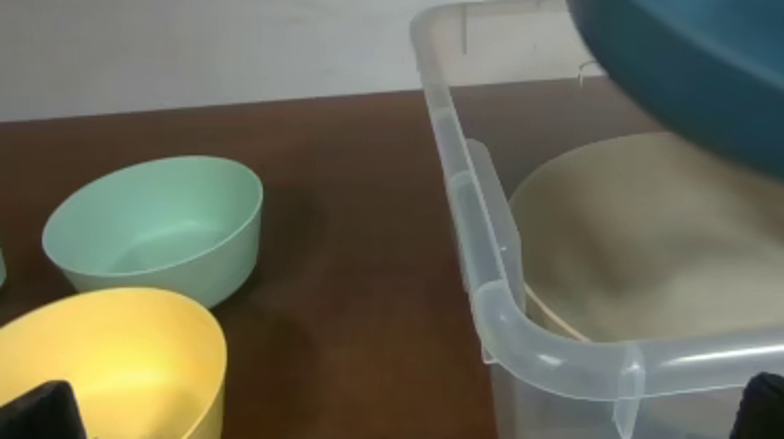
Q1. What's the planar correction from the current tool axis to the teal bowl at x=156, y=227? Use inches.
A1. 6.4 inches left; 5.7 inches down

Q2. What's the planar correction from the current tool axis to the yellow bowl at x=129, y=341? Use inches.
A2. 5.3 inches left; 5.4 inches down

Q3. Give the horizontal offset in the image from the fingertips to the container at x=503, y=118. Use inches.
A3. 2.0 inches right

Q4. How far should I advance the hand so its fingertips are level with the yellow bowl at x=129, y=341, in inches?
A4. Approximately 7.1 inches

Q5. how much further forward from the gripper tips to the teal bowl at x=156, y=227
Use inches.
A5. Approximately 11.6 inches

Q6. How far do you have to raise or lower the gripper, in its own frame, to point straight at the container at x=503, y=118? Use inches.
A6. 3.0 inches down

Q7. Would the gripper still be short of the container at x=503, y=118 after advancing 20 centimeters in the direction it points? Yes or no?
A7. Yes

